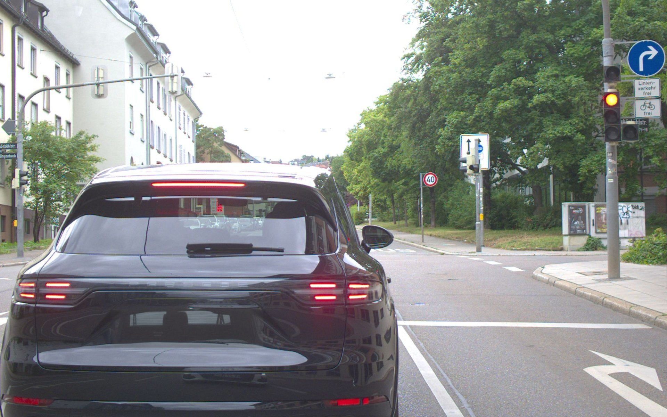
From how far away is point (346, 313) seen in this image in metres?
5.43

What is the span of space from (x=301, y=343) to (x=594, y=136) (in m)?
39.1

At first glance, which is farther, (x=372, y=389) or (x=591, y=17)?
(x=591, y=17)

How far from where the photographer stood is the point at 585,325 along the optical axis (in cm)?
1435

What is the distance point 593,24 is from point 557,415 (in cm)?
3533

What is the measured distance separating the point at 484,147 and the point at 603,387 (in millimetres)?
32155

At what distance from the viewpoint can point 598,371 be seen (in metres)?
10.5

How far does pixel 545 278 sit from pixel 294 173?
609 inches

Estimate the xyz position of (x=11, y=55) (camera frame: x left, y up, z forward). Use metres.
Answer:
(14.09, 6.52, 52.44)

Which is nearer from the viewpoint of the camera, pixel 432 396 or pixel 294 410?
pixel 294 410

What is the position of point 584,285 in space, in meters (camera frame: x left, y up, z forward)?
(-4.02, -1.28, 18.93)

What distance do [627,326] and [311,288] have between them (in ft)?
32.0

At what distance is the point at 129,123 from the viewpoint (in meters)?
68.4

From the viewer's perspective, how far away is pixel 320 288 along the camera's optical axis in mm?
5391

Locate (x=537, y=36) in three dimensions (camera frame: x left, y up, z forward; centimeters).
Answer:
(-727, 586, 4188)

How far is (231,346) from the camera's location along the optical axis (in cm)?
527

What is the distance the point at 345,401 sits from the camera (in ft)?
17.7

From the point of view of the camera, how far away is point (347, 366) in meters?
5.47

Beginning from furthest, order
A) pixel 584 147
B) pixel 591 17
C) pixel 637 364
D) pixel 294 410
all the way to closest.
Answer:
pixel 591 17 → pixel 584 147 → pixel 637 364 → pixel 294 410

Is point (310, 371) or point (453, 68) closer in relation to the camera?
point (310, 371)

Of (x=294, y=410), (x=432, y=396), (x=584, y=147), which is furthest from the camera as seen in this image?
(x=584, y=147)

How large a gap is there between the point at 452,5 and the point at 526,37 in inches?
142

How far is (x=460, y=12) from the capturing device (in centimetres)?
4717
